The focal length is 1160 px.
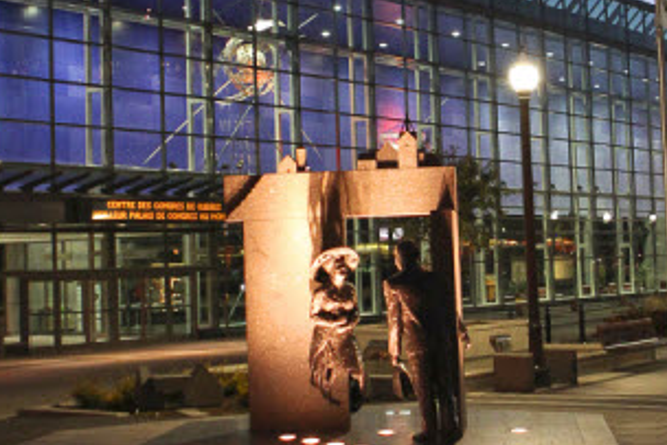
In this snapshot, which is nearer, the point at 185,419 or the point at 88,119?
the point at 185,419

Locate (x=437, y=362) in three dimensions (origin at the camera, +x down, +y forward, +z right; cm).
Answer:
(140, 1170, 105)

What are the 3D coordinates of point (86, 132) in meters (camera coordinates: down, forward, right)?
(-2.84, 36.60, -7.76)

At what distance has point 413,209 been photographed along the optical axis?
41.4ft

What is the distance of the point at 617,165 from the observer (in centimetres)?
6081

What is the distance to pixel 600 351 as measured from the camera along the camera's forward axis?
72.9 feet

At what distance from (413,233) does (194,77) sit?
9299 mm

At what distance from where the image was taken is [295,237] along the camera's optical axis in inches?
506

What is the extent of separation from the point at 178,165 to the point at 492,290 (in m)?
18.8

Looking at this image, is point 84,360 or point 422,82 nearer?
point 84,360

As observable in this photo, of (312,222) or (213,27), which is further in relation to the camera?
(213,27)

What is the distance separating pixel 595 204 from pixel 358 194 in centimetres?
4802

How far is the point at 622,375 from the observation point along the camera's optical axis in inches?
803

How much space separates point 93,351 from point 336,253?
77.3 feet

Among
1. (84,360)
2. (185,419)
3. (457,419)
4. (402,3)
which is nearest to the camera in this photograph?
(457,419)

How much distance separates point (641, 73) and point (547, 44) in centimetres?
914

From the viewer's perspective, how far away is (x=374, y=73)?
1848 inches

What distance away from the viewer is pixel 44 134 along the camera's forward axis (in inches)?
1399

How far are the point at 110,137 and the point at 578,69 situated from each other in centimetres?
2997

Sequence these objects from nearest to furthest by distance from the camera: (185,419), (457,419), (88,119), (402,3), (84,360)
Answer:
(457,419) < (185,419) < (84,360) < (88,119) < (402,3)

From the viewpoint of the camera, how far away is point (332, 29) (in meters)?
45.3

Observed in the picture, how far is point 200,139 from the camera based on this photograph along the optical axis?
39950 mm

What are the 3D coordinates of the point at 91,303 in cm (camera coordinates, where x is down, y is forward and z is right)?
(246, 3586, -739)
